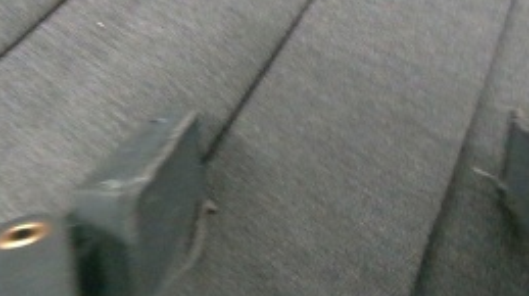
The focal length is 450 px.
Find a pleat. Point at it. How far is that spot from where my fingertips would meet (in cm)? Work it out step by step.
Where the fingertips would meet: at (346, 129), depth ≈ 11.2 cm
Pleat: at (340, 64), depth ≈ 11.9 cm
Forward = object depth - fingertip depth = 11.9 - 11.2 = 0.7 cm
Right of the fingertips ≈ -0.1 cm
Down from the fingertips ≈ -1.7 cm
Total distance = sqrt(forward^2 + right^2 + down^2) = sqrt(0.7^2 + (-0.1)^2 + (-1.7)^2) = 1.8 cm
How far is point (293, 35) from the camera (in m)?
0.123
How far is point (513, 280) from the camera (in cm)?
8.2
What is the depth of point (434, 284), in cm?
8.2
